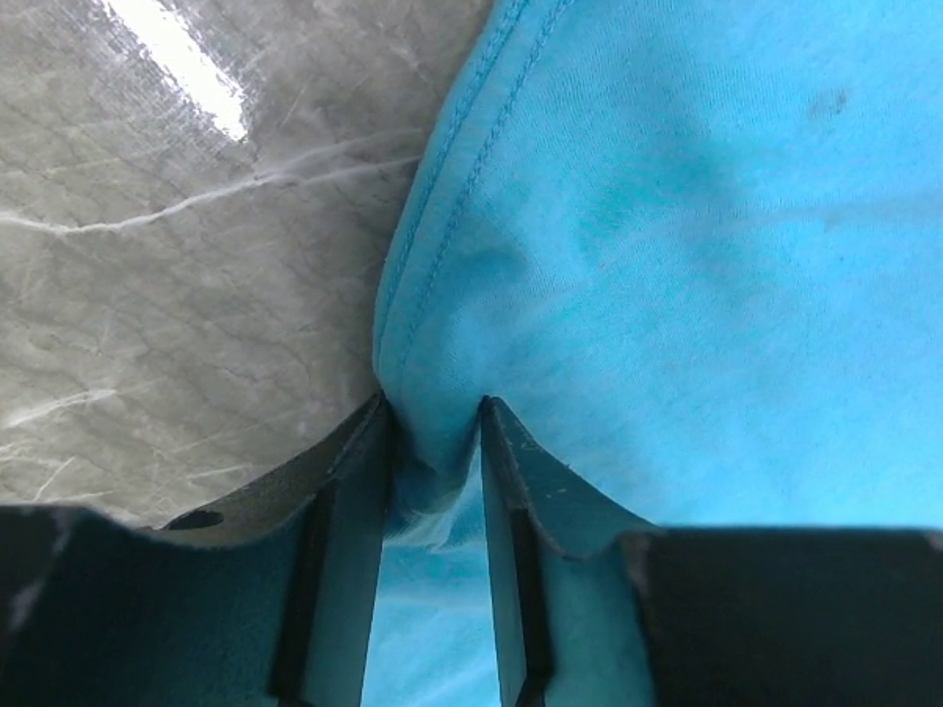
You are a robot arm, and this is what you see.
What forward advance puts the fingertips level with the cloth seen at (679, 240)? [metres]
0.023 m

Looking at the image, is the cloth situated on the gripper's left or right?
Right

